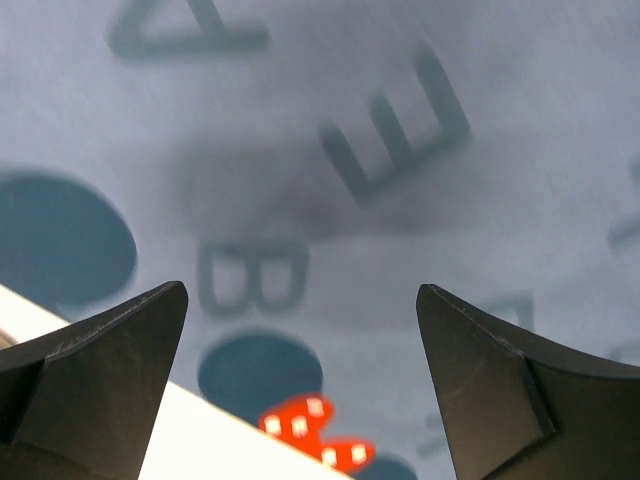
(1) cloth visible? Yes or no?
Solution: Yes
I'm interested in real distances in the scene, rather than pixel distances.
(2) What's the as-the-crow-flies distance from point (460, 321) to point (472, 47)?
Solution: About 107 millimetres
